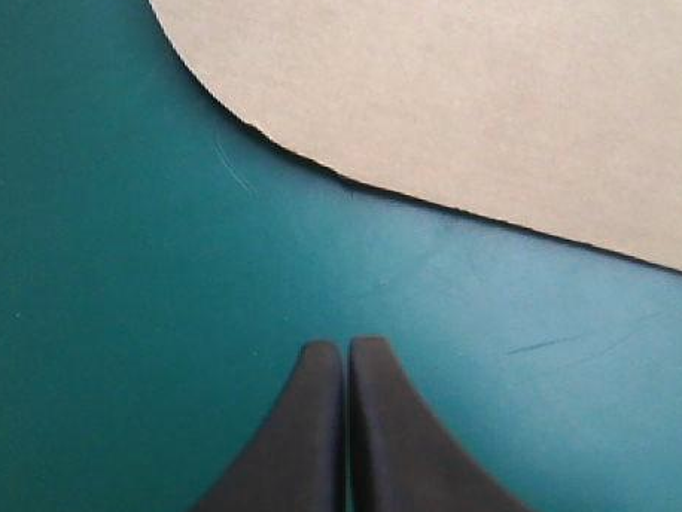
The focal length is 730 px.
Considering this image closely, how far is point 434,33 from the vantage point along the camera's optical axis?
21.6cm

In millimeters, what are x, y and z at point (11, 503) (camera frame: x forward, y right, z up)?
(211, -91, -68)

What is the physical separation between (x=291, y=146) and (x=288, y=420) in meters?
0.135

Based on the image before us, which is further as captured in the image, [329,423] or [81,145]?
[81,145]

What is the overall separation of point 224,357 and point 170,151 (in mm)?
64

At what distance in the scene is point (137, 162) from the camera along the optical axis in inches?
8.72

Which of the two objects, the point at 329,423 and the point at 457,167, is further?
the point at 457,167

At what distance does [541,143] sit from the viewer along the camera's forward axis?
208 mm

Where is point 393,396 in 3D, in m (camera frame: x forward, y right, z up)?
(0.097, 0.007, -0.018)

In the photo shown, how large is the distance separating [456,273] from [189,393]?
8.2cm

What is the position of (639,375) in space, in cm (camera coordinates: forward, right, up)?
(19.7, 7.8, -3.1)

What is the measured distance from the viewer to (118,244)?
218 mm

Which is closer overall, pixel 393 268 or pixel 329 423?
pixel 329 423

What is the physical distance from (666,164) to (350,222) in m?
0.088

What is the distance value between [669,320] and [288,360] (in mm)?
102

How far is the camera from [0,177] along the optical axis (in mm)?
226

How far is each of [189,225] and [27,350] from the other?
2.31 inches

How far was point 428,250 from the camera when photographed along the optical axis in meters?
0.208

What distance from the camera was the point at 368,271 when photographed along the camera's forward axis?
20.9 centimetres

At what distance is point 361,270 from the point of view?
0.209m

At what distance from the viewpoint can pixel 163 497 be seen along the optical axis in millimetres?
206
